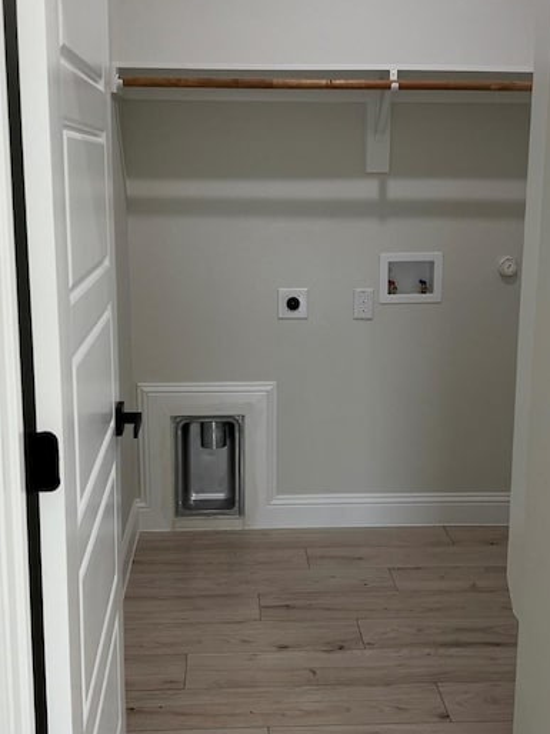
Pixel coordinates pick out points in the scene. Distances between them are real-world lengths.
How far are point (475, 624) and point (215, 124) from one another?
1.93 metres

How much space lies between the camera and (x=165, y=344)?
327cm

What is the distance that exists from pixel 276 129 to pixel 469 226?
2.68 feet

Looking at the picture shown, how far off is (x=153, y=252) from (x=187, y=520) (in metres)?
1.06

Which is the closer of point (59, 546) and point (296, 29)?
point (59, 546)

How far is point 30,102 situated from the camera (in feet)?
3.43

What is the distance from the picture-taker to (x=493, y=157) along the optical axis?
125 inches

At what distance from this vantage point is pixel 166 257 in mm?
3203

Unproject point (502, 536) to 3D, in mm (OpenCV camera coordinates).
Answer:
(889, 659, 3394)

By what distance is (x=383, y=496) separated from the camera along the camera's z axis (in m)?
3.44

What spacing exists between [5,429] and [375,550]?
243 cm

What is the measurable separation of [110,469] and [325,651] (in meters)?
1.20

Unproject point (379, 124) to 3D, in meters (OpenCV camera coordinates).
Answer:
(0.38, -0.88, 3.04)

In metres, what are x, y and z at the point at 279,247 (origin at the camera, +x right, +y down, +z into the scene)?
(0.02, -0.45, 3.21)

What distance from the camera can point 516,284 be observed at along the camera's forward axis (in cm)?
329

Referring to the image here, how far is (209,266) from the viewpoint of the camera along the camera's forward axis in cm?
321

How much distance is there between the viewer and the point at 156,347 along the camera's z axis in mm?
3274

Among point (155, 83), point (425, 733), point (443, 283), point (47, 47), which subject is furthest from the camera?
point (443, 283)

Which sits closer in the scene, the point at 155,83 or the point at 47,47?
the point at 47,47

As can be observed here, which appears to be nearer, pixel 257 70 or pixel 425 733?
pixel 425 733

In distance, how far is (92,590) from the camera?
148cm

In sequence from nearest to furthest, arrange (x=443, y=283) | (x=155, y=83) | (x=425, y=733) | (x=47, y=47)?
(x=47, y=47), (x=425, y=733), (x=155, y=83), (x=443, y=283)

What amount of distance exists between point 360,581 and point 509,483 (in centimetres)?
84
